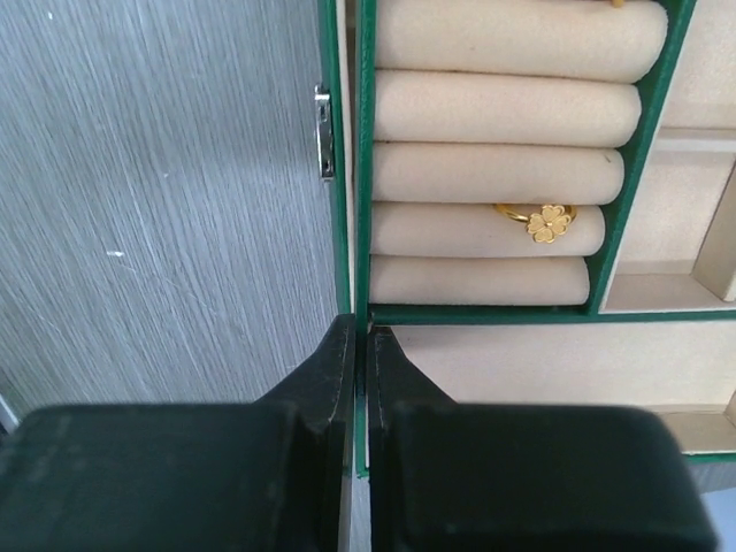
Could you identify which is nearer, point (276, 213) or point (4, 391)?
point (276, 213)

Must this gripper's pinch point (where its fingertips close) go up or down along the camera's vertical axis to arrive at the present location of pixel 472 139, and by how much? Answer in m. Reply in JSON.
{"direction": "up", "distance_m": 0.052}

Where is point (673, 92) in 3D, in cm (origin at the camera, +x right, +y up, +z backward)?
(8.8, 5.3, -12.9)

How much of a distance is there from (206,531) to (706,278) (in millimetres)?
176

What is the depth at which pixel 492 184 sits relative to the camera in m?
0.117

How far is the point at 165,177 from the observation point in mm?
225

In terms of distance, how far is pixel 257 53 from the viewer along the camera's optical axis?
0.668ft

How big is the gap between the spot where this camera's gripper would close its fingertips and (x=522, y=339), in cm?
5.5

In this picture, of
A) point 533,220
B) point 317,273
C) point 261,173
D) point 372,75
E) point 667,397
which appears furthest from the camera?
point 317,273

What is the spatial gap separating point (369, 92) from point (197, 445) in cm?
9.1

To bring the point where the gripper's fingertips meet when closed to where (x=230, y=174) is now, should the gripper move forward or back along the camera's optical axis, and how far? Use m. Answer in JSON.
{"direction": "forward", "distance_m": 0.080}

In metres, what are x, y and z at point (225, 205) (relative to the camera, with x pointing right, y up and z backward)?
(-0.076, 0.037, -0.237)

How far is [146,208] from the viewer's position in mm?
231

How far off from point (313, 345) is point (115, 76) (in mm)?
181

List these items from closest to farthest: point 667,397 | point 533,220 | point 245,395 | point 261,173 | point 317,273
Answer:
point 533,220 < point 667,397 < point 261,173 < point 317,273 < point 245,395

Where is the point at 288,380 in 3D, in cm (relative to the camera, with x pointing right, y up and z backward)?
(-1.7, -2.1, -9.2)

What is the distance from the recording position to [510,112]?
0.109m

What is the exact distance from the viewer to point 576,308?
0.460ft

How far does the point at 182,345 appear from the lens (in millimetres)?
276

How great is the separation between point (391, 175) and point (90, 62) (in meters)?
0.166

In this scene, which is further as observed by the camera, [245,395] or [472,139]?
[245,395]

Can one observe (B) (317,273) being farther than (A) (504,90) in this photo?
Yes

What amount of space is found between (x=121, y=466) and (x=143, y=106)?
217 mm

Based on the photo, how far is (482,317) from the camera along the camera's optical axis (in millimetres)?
136

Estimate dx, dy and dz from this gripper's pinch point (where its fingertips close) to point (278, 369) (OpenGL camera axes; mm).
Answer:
(-57, -44, -148)

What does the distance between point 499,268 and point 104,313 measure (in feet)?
0.751

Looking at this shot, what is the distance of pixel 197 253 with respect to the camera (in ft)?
0.813
